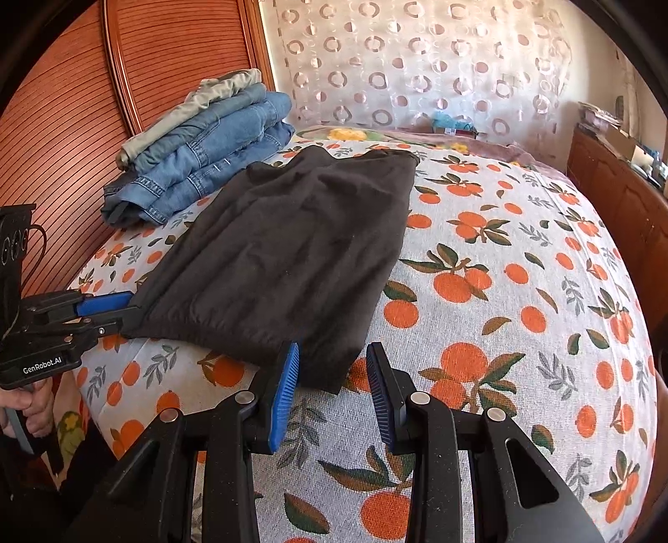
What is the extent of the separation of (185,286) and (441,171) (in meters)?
0.295

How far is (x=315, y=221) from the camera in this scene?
199 mm

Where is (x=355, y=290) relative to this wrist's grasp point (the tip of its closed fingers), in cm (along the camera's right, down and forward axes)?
(1.2, -3.2, 2.0)

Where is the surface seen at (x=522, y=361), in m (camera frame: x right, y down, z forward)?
(0.110, 0.045, 0.115)

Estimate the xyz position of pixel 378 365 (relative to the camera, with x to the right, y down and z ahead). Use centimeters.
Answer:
(1.8, 3.2, 9.7)

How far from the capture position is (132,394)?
12.6cm

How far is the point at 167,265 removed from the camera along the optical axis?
7.35 inches

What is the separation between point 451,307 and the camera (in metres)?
0.148

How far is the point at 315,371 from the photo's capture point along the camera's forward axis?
4.83 inches

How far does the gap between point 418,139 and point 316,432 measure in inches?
51.21

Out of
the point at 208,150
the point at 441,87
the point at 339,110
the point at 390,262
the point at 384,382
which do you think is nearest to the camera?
the point at 384,382

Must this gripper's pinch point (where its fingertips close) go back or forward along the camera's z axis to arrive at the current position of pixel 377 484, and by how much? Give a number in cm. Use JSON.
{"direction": "back", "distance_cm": 4.2}

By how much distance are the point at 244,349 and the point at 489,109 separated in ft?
6.873

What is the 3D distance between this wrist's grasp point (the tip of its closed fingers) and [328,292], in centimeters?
3.9

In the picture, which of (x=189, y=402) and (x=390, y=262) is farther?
(x=390, y=262)

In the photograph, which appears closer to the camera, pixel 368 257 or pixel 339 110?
pixel 368 257

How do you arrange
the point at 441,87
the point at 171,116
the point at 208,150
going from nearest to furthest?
the point at 171,116 → the point at 208,150 → the point at 441,87

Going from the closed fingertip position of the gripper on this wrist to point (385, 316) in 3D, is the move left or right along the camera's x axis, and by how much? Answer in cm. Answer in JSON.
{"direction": "right", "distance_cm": 3.0}

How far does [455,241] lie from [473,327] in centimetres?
7.9

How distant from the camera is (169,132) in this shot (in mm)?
222

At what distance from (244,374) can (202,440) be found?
7.1 cm

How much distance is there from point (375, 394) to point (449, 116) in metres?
2.057

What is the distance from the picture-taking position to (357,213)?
194 mm

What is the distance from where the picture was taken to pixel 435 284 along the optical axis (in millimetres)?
161

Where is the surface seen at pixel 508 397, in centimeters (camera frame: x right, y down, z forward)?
(9.3, 6.0, 10.3)

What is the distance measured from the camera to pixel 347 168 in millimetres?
249
